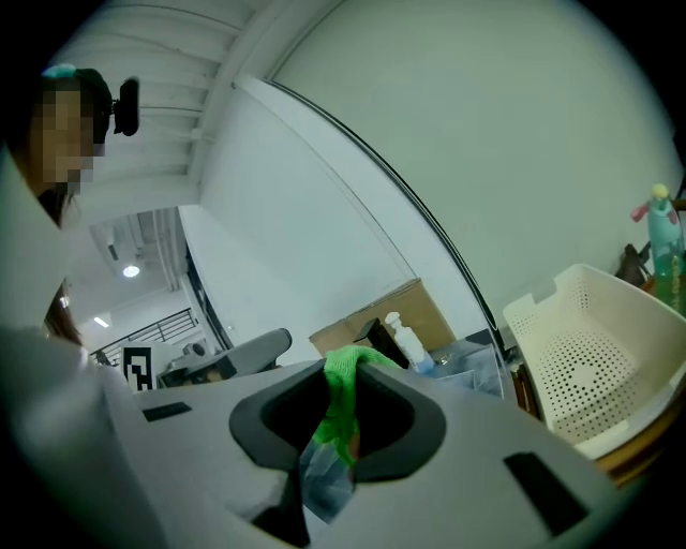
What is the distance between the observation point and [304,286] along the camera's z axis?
710 mm

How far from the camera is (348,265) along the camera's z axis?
55.7 centimetres

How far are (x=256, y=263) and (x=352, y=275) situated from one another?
0.645 metres

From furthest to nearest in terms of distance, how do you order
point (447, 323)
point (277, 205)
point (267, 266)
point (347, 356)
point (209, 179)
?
point (209, 179) > point (267, 266) > point (277, 205) > point (447, 323) > point (347, 356)

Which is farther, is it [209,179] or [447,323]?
[209,179]

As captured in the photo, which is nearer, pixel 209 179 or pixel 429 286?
pixel 429 286

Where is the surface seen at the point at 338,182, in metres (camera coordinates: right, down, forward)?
(-0.017, -0.313, 0.485)

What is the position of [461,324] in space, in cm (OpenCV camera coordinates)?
(32.6, 12.8, 38.0)

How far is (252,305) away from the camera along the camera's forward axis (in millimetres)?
1092

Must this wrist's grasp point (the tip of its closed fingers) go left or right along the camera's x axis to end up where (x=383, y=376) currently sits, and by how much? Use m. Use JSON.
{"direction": "right", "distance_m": 0.028}

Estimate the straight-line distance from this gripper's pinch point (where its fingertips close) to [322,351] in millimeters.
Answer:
721

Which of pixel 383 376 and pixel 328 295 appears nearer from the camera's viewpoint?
pixel 383 376

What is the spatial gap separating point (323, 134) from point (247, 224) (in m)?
0.681

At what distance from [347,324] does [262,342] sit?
478 mm

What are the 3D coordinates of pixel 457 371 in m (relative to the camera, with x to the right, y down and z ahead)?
(0.247, 0.204, 0.280)

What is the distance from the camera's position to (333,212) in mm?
532

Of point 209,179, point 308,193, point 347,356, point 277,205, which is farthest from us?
point 209,179

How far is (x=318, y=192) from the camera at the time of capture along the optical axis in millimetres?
542

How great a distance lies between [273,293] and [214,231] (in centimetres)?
97.9

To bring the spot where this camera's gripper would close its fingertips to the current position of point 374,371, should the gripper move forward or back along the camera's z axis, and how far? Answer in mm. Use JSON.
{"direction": "back", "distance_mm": 23}

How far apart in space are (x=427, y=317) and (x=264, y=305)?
37.06 inches

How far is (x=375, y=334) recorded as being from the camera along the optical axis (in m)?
0.412

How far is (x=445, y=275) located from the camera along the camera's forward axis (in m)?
0.377

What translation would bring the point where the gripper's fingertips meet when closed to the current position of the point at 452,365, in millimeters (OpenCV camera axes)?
(261, 149, 199)

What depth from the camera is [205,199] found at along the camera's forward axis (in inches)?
48.27

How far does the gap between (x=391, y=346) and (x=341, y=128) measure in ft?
2.943

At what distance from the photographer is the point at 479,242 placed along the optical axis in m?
0.460
